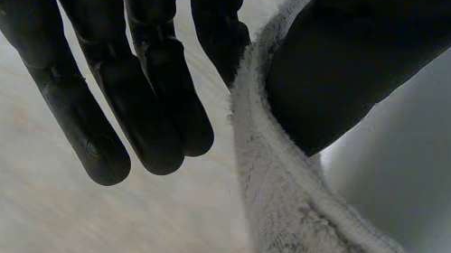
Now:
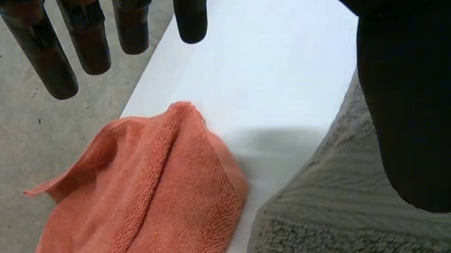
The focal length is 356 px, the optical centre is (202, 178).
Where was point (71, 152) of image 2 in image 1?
[215, 247]
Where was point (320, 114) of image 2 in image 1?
out of view
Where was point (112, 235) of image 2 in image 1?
out of view
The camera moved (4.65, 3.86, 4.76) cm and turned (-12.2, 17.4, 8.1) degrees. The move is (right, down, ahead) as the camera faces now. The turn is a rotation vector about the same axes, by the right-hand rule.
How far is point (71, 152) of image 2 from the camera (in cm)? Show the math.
Match in image 1: (215, 247)
Lens distortion: small
With the camera's turn undone = (215, 247) rotated by (12.2, -17.4, -8.1) degrees = (110, 176)
Shift in x = 110 - 71 = 39 px
Pixels from centre = 110 - 202 = -92 px
Depth = (focal length * move right - pixels from centre * move ahead) / shift = (356 * 4.65 - (-92) * 4.76) / 39 = (1655.4 - (-437.92)) / 39 = 2093.32 / 39 = 53.7 cm
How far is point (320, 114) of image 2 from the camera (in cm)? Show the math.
Match in image 1: out of view, so can't triangulate
Estimated depth: about 20.7 cm
